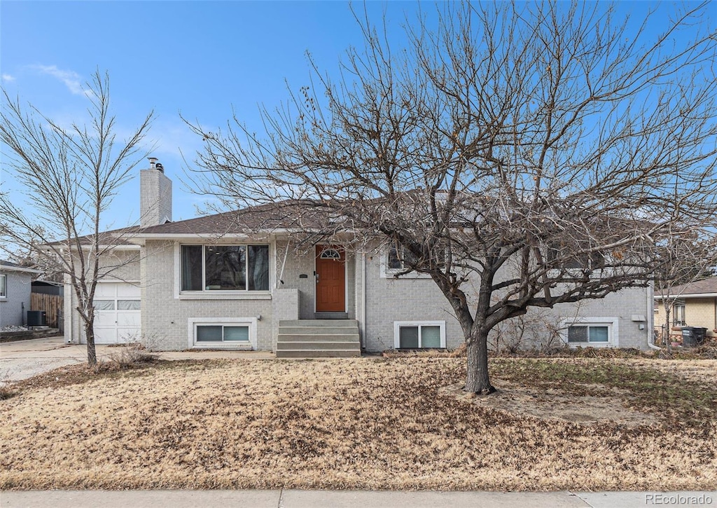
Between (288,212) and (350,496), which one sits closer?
(350,496)

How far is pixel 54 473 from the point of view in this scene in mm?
4805

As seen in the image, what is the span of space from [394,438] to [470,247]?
2.72 meters

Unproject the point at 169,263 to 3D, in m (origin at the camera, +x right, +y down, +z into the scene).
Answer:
(-5.17, 0.25, 13.26)

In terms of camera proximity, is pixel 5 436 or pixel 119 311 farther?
pixel 119 311

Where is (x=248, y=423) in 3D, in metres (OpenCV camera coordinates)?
(-1.40, 2.16, 6.18)

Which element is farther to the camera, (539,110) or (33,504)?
(539,110)

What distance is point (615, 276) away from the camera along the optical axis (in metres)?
6.31

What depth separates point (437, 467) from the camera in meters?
4.94

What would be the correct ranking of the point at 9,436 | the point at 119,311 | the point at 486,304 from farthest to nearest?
the point at 119,311 → the point at 486,304 → the point at 9,436

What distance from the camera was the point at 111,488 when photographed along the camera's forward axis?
451 cm

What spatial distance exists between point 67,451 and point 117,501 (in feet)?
5.16

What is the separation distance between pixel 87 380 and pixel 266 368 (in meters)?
3.23

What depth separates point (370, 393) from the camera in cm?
764

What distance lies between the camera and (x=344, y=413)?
21.7ft

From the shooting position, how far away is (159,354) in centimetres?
1216

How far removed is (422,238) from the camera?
634cm

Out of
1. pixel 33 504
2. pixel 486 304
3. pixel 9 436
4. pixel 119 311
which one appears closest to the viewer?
pixel 33 504

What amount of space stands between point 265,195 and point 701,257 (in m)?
5.22

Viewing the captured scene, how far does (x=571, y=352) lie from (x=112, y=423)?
10366mm

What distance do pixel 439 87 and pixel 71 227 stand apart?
799 cm

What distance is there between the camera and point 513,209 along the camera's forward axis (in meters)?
5.53

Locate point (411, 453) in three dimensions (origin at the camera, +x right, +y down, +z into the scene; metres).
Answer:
(0.58, 2.17, 5.27)
